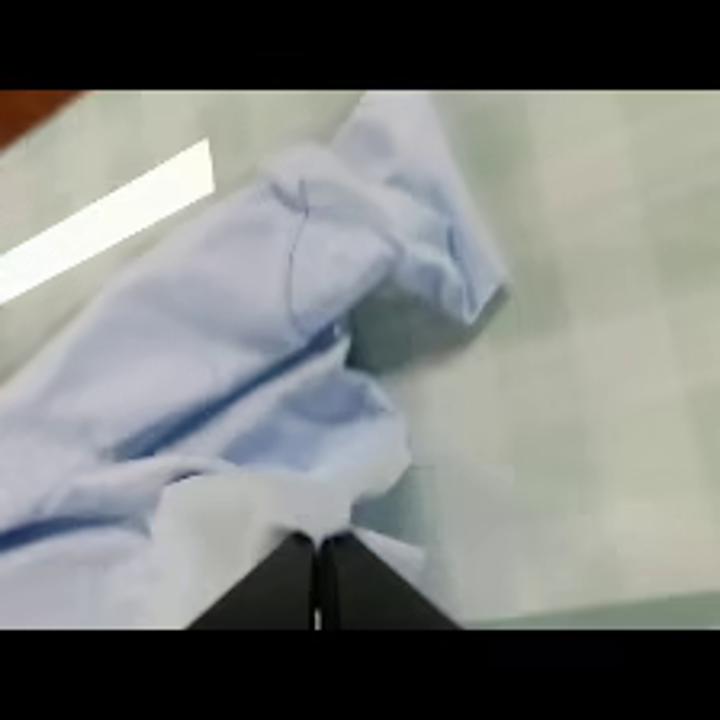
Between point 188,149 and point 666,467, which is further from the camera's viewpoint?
point 188,149

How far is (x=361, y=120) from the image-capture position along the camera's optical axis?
15.53 inches

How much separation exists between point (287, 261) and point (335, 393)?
0.235 feet

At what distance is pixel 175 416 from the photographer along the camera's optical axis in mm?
398

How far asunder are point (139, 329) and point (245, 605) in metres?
0.287

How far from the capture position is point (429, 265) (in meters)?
0.362

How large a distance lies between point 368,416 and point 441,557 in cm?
8.1

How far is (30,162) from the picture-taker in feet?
1.817

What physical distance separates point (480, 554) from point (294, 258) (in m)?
0.175

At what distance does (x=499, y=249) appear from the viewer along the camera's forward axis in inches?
14.59

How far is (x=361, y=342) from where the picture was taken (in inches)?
16.01

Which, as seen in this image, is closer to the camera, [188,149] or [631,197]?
[631,197]

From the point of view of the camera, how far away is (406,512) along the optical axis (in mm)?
386

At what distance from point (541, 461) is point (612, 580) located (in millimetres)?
61

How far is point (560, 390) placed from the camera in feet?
1.152

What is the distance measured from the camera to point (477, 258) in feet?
1.202

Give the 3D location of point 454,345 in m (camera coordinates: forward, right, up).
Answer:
(0.380, 0.074, 0.028)

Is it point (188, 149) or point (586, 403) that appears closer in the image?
point (586, 403)

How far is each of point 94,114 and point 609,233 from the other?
0.362m

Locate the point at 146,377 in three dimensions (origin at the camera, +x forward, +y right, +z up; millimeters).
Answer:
(404, -91, 12)

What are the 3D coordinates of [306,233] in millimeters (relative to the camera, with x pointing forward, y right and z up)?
(374, -3, 85)
